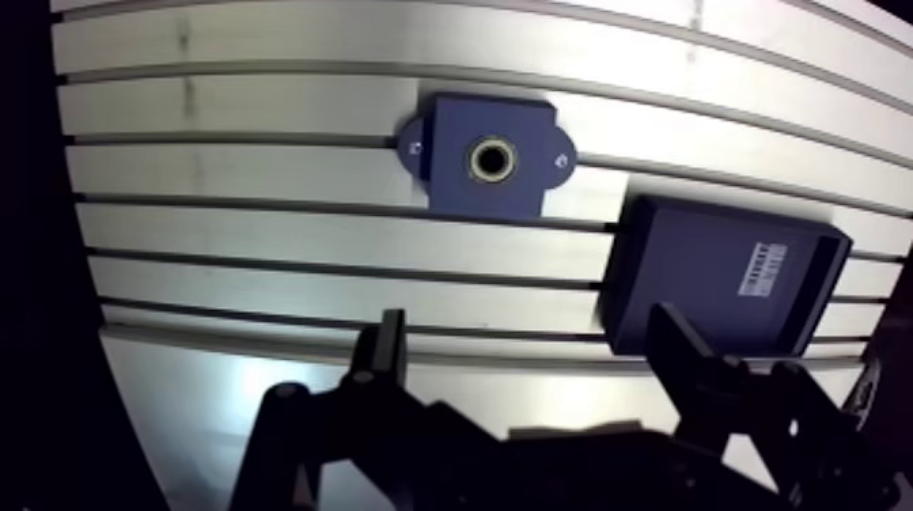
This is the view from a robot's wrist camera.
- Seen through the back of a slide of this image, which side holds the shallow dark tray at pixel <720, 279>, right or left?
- Left.
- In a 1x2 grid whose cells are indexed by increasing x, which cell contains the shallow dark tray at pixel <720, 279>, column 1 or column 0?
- Column 1.
